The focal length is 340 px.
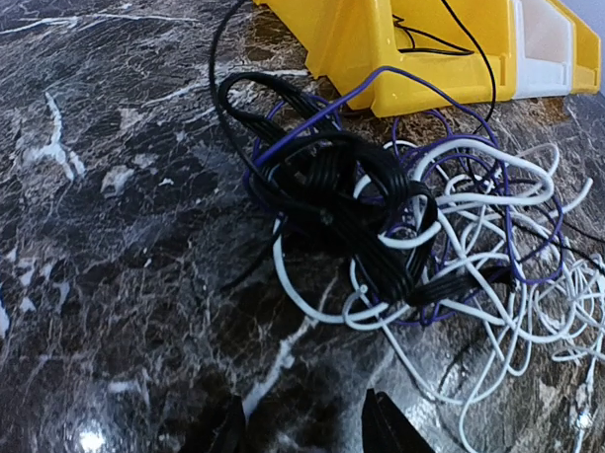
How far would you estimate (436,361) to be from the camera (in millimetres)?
121

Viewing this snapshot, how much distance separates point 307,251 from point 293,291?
0.073ft

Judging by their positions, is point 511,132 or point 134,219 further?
point 511,132

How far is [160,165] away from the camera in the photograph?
5.27 inches

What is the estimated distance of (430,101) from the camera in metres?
0.148

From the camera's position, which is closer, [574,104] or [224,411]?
[224,411]

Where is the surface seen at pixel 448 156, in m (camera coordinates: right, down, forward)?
(0.078, -0.037, 0.167)

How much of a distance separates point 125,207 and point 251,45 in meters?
0.126

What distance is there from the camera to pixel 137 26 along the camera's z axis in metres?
0.176

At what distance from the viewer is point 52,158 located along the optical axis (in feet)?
0.405

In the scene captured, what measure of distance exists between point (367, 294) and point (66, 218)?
12.4 cm

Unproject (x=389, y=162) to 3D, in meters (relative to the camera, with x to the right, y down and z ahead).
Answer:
(0.023, -0.017, 0.086)

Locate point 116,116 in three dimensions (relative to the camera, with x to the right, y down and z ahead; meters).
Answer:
(-0.089, -0.053, 0.140)

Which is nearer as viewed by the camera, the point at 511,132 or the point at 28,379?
the point at 28,379

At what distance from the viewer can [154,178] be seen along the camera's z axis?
131mm

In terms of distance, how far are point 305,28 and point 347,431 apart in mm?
205

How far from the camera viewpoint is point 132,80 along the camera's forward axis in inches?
6.03

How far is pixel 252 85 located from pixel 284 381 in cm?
14.2

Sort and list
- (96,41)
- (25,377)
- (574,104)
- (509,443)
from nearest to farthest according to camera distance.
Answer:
(25,377) < (509,443) < (96,41) < (574,104)

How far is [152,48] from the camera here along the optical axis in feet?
0.549

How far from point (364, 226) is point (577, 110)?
375 mm

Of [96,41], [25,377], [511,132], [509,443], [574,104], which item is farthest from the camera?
[574,104]

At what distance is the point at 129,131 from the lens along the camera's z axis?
13.8 cm
